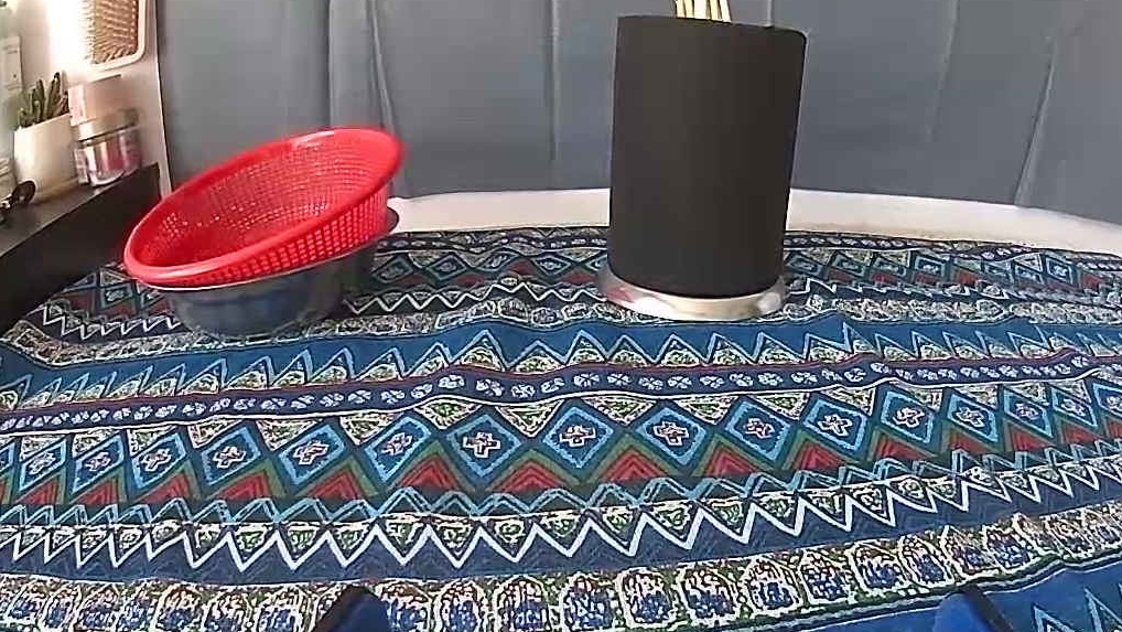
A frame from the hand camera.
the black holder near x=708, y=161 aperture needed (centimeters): 10.2
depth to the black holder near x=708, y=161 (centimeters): 34.0
